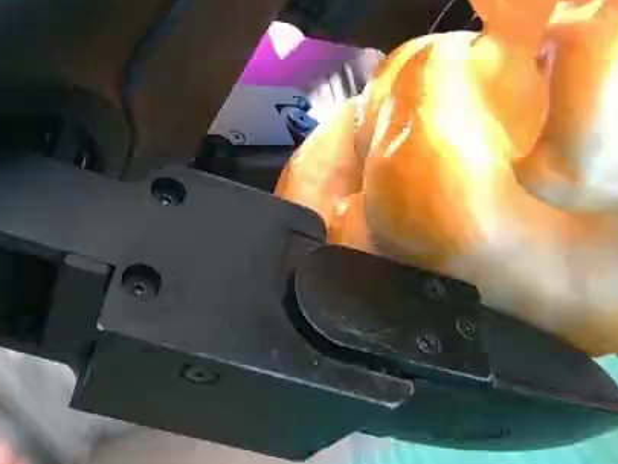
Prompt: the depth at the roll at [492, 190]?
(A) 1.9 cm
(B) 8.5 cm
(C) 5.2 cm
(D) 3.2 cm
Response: B

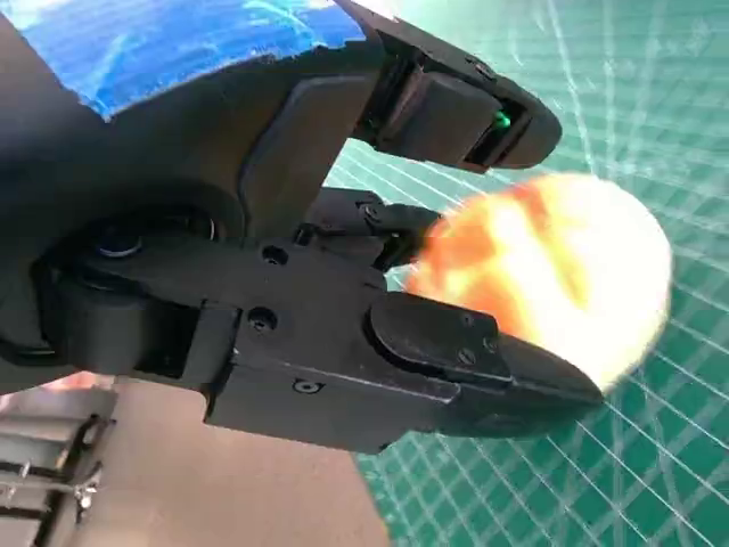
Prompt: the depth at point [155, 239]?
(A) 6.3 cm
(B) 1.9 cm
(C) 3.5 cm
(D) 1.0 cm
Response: A

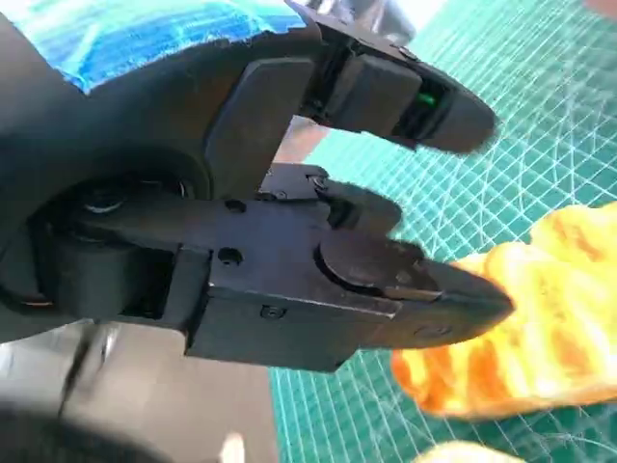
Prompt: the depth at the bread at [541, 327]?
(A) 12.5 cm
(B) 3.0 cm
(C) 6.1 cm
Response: A

